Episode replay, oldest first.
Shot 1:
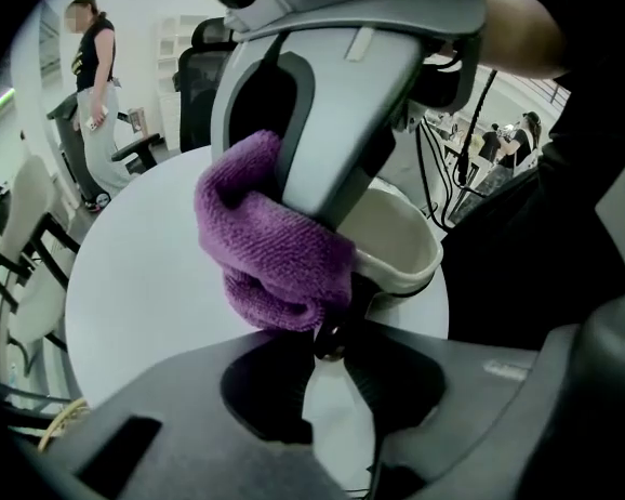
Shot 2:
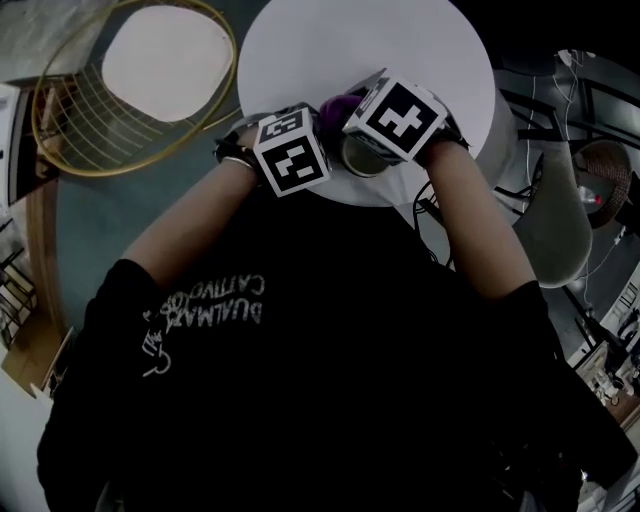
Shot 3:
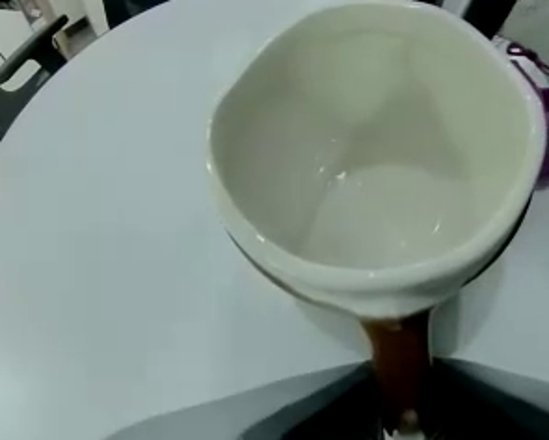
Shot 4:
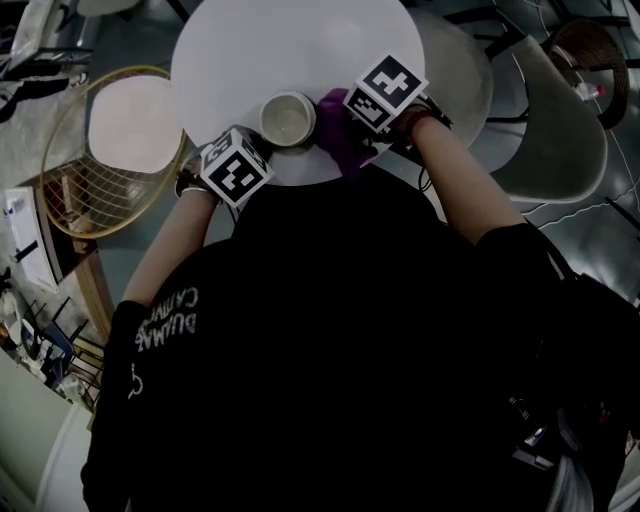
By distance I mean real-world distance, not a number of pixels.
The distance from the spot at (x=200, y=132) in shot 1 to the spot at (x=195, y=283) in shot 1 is 860 millimetres.
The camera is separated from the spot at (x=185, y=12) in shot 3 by 287 millimetres.
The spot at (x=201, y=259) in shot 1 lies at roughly 154 millimetres from the camera.
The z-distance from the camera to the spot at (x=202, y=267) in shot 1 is 149 millimetres.
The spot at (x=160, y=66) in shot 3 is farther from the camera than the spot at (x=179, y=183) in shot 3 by 61 millimetres.
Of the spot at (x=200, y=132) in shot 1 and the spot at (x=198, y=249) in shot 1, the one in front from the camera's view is the spot at (x=198, y=249) in shot 1.
